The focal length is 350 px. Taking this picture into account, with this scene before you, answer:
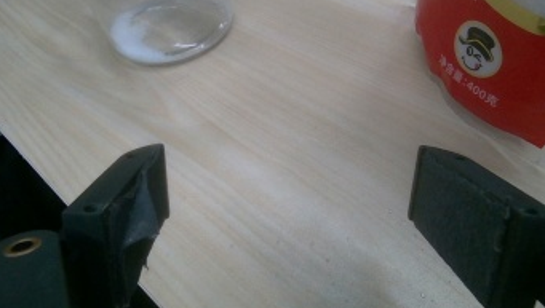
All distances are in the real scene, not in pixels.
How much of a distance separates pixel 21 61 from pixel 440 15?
240mm

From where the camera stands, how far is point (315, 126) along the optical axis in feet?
0.552

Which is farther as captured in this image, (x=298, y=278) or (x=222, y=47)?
(x=222, y=47)

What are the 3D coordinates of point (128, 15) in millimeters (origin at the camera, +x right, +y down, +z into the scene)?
(-94, -91, 219)

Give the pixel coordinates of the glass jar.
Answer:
[162, 3]

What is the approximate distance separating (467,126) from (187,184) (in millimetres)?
130

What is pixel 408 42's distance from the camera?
0.639ft

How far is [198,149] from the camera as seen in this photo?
0.543 feet

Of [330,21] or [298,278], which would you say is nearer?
[298,278]

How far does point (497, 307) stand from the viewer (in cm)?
7.2

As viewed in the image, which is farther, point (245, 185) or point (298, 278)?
point (245, 185)

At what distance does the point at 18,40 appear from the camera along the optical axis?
22.3cm

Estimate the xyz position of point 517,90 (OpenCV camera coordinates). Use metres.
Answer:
(0.090, -0.024, 0.130)

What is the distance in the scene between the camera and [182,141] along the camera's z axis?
0.169m

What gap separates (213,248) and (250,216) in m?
0.020

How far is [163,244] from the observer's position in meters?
0.141

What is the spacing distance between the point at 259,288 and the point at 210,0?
175mm

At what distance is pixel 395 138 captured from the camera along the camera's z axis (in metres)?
0.161

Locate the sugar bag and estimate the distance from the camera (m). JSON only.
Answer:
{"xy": [515, 37], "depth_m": 0.118}
